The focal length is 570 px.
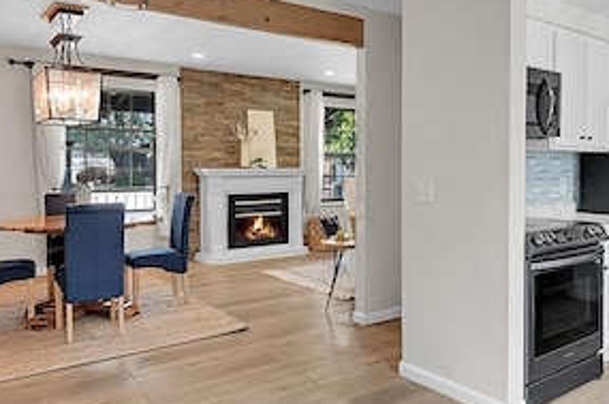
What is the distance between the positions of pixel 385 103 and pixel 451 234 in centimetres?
179

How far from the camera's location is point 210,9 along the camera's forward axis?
3.80 meters

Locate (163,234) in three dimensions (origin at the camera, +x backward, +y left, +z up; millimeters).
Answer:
(-7361, 1639, -364)

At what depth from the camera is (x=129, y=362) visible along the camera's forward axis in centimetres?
386

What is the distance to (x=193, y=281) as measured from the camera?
6273 millimetres

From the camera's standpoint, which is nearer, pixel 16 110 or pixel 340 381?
pixel 340 381

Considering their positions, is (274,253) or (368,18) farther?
(274,253)

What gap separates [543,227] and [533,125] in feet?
1.97

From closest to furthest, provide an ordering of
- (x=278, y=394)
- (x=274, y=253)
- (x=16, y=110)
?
(x=278, y=394)
(x=16, y=110)
(x=274, y=253)

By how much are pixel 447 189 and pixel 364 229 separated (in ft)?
5.04

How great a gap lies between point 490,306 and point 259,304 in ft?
9.09

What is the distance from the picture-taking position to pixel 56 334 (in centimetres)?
449

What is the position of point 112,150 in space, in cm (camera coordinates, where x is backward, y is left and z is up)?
(-719, 220, 63)

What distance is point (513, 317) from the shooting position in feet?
8.89

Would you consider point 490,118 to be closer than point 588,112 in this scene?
Yes

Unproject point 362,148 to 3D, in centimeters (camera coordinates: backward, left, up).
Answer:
(-441, -48, 42)

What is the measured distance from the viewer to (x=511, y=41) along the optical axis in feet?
8.55

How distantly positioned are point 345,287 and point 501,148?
3.25 m

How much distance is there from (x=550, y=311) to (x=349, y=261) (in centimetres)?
450

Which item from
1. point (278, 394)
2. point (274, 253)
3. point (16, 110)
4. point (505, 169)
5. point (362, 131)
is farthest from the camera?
point (274, 253)

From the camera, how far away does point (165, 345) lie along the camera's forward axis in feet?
13.6

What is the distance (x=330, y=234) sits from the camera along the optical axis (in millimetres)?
8331

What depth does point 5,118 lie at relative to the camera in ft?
21.3
